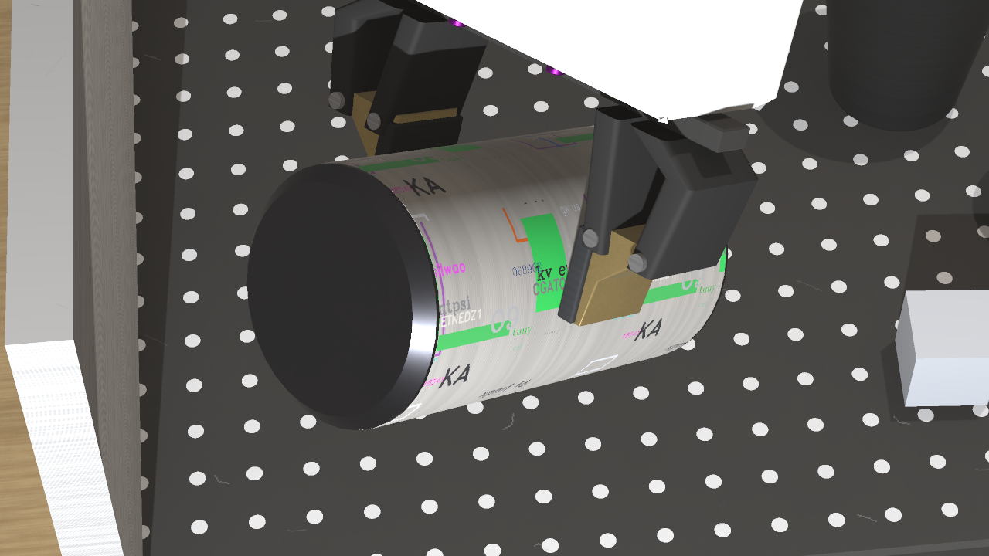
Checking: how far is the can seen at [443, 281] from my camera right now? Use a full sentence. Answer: In camera coordinates, the can seen at [443, 281] has a depth of 22.8 inches.
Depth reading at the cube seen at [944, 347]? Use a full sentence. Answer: The distance from the camera to the cube seen at [944, 347] comes out to 35.6 inches.
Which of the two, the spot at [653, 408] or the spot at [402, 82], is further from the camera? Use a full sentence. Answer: Between the spot at [402, 82] and the spot at [653, 408], the one that lies farther from the camera is the spot at [653, 408].
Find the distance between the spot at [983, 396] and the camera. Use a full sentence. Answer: Judging by eye, the spot at [983, 396] is 36.3 inches from the camera.
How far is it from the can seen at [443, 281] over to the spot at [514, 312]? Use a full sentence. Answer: Going straight from the can seen at [443, 281] to the spot at [514, 312] covers 1.1 inches.
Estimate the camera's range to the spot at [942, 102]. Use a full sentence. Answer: The distance between the lens and the spot at [942, 102] is 39.3 inches.
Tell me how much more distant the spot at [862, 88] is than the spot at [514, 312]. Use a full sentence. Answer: The distance from the camera to the spot at [862, 88] exceeds that to the spot at [514, 312] by 15.5 inches.
